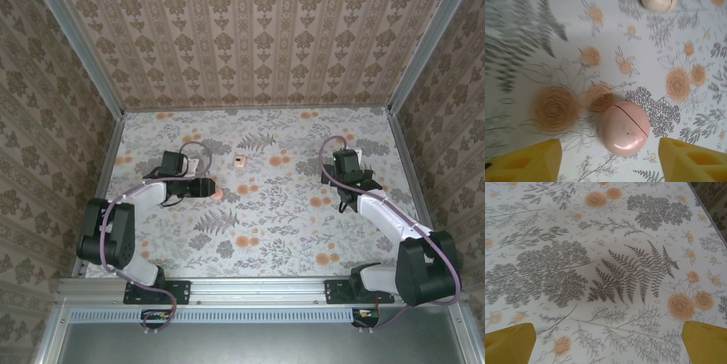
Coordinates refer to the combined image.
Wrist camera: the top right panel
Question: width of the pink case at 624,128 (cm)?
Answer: 4.5 centimeters.

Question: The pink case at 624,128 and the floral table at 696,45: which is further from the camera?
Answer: The floral table.

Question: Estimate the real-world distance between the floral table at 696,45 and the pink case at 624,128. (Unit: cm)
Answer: 16.7 centimeters.

